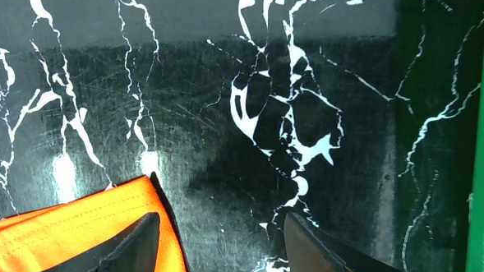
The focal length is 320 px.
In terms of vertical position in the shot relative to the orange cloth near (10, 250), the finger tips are further up.
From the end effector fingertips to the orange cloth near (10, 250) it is 13.8cm.
